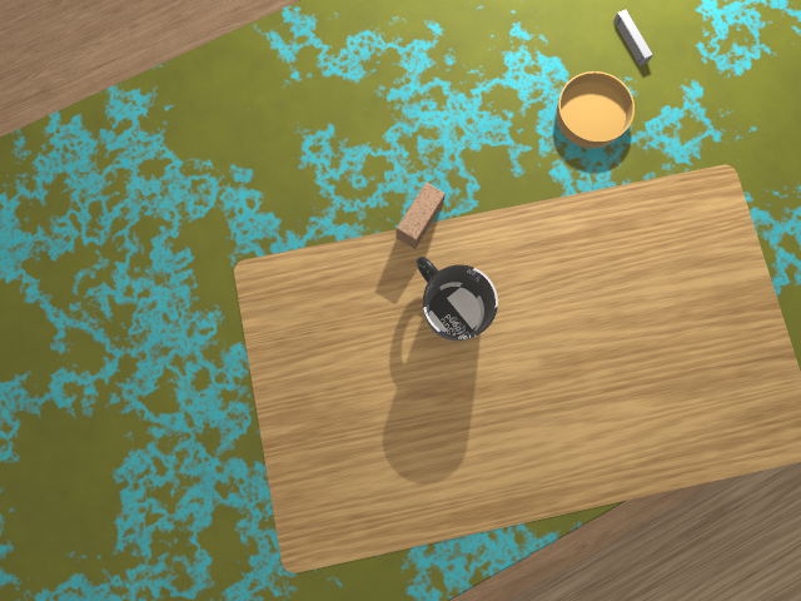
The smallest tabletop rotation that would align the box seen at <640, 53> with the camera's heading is 27°.
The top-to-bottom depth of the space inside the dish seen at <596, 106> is 1.7 centimetres.
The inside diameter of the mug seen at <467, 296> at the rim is 7.0 centimetres.
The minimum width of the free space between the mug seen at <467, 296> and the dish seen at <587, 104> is 20.7 centimetres.
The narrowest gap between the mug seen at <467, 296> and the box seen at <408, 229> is 2.0 centimetres.
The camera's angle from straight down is 10°.
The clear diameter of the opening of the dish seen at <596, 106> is 8.2 centimetres.
